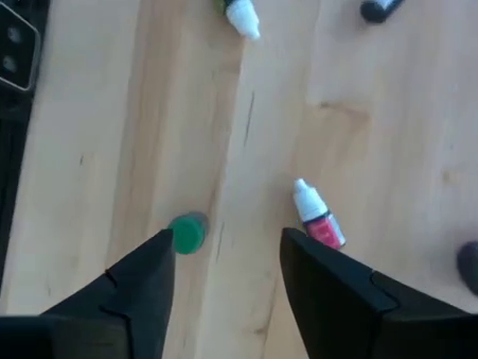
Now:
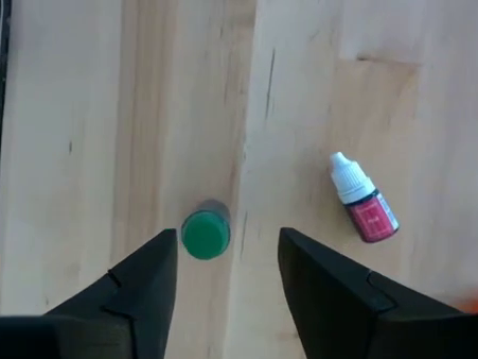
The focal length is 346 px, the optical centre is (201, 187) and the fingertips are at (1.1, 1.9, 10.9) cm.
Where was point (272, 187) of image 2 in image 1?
[246, 204]
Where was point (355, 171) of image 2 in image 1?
[313, 195]
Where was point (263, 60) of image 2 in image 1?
[244, 100]
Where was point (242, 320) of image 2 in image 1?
[214, 315]
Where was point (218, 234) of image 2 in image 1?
[195, 233]
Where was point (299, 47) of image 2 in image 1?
[274, 92]
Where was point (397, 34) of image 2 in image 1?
[354, 88]
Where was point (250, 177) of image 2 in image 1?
[228, 195]
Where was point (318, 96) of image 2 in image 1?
[288, 132]
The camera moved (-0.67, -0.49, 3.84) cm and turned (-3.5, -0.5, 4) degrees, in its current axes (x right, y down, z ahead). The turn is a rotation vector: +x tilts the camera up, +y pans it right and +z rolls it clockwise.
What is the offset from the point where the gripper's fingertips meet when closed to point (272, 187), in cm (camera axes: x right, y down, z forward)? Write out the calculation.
In image 1: (246, 204)
Lens distortion: small
Corrected for the turn = (246, 204) rotated by (3.5, 0.5, -4) degrees = (249, 180)
Disparity in x = 249 - 272 = -23 px
Pixels from centre = 249 - 201 = 48 px
Depth = (focal length * move right - pixels from centre * move ahead) / disparity = (346 * (-0.67) - 48 * 3.84) / (-23) = (-231.82 - 184.32) / (-23) = -416.14 / (-23) = 18.1 cm
Right of the camera = (x - centre x) * depth / focal length = (272 - 201) * 18.1 / 346 = 3.7 cm
Down from the camera = (y - centre y) * depth / focal length = (187 - 187) * 18.1 / 346 = 0.0 cm
Offset = (right, down, depth) - fingertips = (3.7, 0.0, 18.1) - (1.1, 1.9, 10.9) = (2.6, -1.9, 7.2) cm
Would closing now pinch that exact spot? no
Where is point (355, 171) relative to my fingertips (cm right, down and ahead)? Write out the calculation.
In image 1: (313, 195)
Lens distortion: small
Corrected for the turn = (313, 195) rotated by (3.5, 0.5, -4) degrees = (316, 166)
Disparity in x = 316 - 355 = -39 px
Pixels from centre = 316 - 201 = 115 px
Depth = (focal length * move right - pixels from centre * move ahead) / disparity = (346 * (-0.67) - 115 * 3.84) / (-39) = (-231.82 - 441.6) / (-39) = -673.42 / (-39) = 17.3 cm
Right of the camera = (x - centre x) * depth / focal length = (355 - 201) * 17.3 / 346 = 7.7 cm
Down from the camera = (y - centre y) * depth / focal length = (171 - 187) * 17.3 / 346 = -0.8 cm
Offset = (right, down, depth) - fingertips = (7.7, -0.8, 17.3) - (1.1, 1.9, 10.9) = (6.6, -2.7, 6.4) cm
Would closing now pinch that exact spot? no
